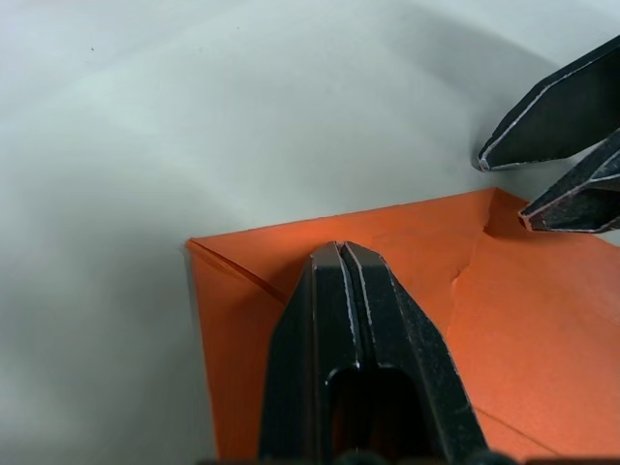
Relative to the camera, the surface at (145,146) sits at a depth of 114 mm.
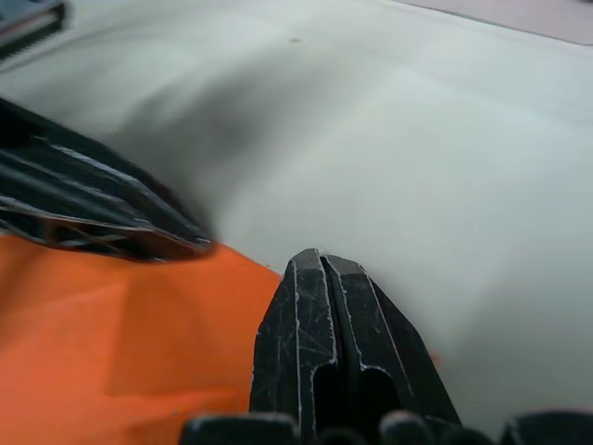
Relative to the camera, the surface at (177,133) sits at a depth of 146 mm.
